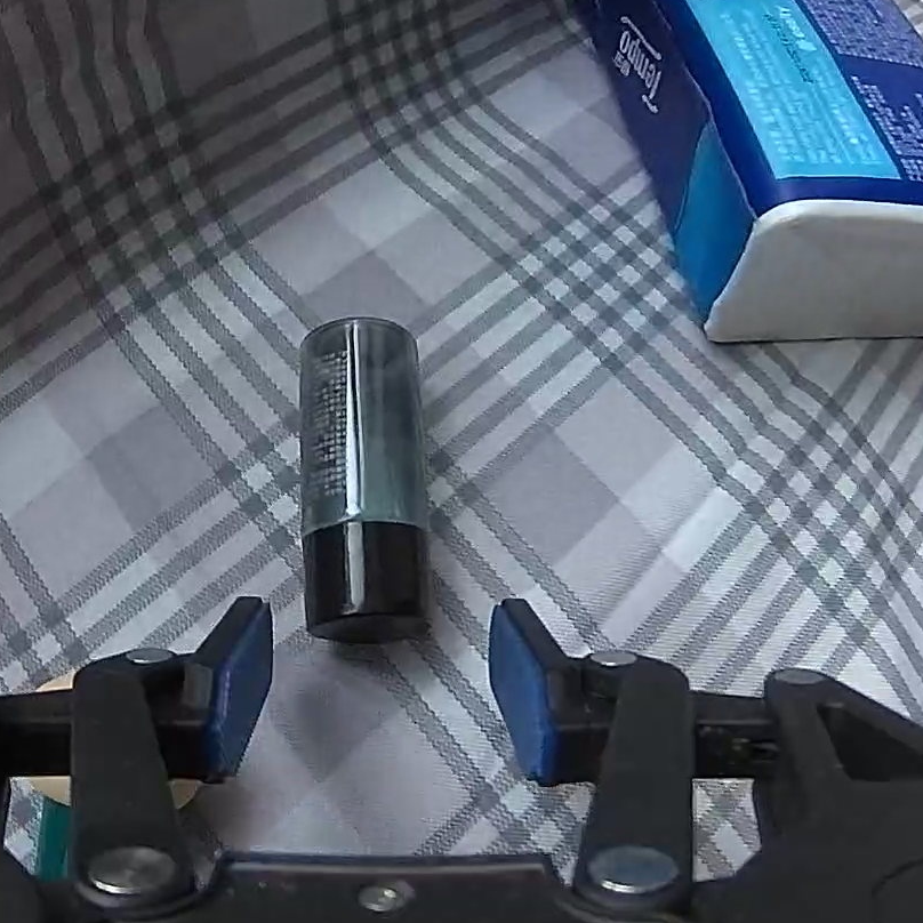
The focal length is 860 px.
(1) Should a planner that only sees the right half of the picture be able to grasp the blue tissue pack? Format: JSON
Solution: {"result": "yes"}
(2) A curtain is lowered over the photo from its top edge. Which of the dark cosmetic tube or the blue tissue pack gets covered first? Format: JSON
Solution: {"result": "the blue tissue pack"}
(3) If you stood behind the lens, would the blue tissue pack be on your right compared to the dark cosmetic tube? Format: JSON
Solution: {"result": "yes"}
